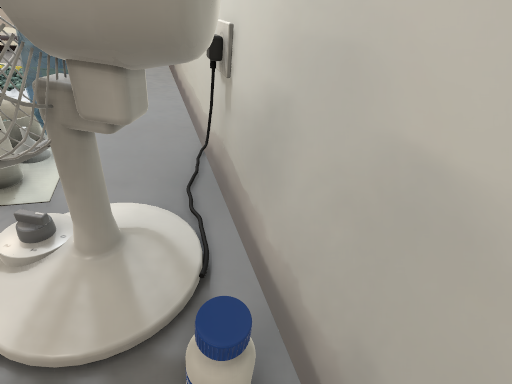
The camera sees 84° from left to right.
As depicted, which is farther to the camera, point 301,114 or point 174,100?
point 174,100

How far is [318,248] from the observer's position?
0.885 feet

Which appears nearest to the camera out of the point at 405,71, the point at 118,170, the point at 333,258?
the point at 405,71

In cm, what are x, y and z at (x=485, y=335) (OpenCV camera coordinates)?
(10.8, 6.8, 13.4)

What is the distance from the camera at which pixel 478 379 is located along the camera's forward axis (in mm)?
139

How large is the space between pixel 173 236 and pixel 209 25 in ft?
0.762

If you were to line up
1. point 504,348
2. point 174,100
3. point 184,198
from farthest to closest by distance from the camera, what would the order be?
point 174,100 > point 184,198 > point 504,348

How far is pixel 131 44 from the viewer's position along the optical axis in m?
0.155

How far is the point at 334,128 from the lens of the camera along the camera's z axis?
23.0 centimetres

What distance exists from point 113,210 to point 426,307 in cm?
34.3

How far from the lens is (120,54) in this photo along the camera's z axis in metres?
0.162

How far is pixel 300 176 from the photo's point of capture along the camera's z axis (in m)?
0.291

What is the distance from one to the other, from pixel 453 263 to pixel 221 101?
1.688 feet

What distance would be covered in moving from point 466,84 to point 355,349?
0.664 feet

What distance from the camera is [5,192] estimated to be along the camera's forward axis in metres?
0.401

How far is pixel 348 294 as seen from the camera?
23.2 cm

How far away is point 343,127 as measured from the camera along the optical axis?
0.720 feet

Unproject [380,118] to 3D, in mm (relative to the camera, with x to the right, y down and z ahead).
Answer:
(80, -47, 183)

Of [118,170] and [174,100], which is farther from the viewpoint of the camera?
[174,100]

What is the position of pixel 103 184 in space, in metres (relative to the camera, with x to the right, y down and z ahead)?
(-0.137, -0.007, 0.256)

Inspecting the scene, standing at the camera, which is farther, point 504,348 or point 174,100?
point 174,100

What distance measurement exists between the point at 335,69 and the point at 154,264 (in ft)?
0.809

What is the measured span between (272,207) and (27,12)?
11.27 inches
